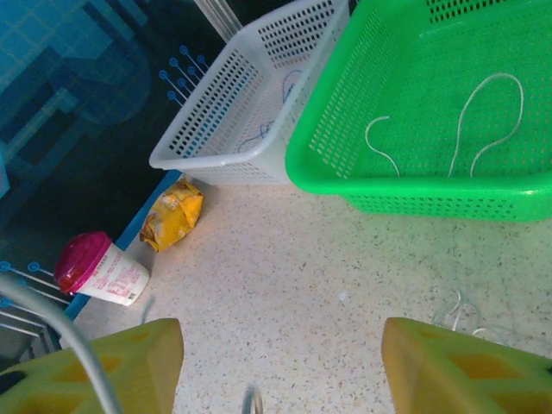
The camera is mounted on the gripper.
TCP to the green basket near 414,185 along tool axis - 15.5 centimetres
sideways offset of the pink-lidded cup near 95,267 from fingertips - left: 24.9 centimetres
the green basket near 414,185 left/right from fingers - right: 9.5 centimetres
remaining stroke from the gripper tips to the pink-lidded cup near 95,267 - 30.4 centimetres
